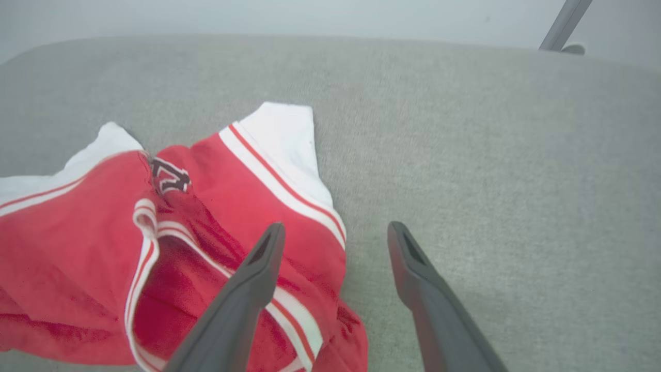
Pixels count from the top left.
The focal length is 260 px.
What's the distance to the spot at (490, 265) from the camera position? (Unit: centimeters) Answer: Approx. 17.2 centimeters
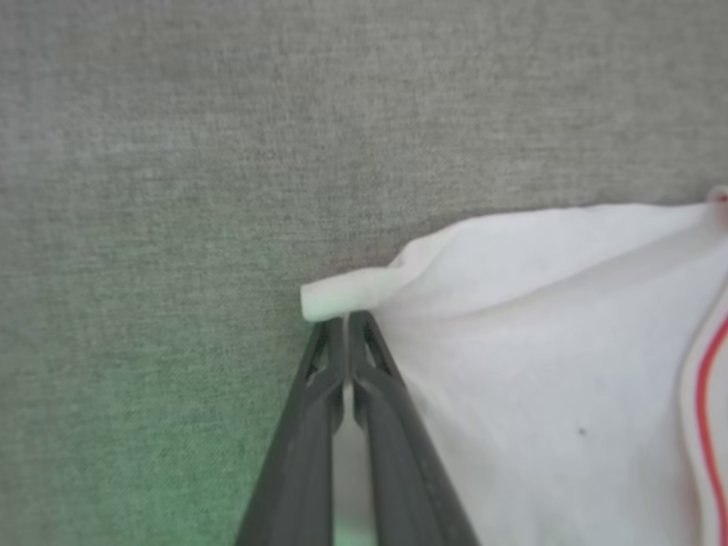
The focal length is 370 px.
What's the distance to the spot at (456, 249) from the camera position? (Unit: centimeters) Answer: Approx. 9.6 centimeters
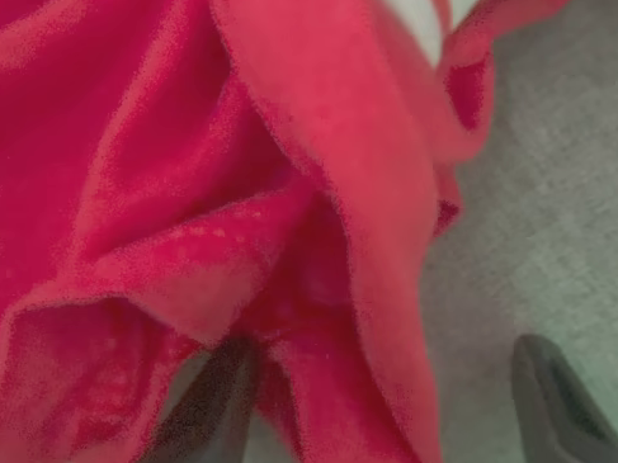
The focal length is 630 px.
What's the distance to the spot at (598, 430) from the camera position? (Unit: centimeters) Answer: Approx. 7.8 centimeters
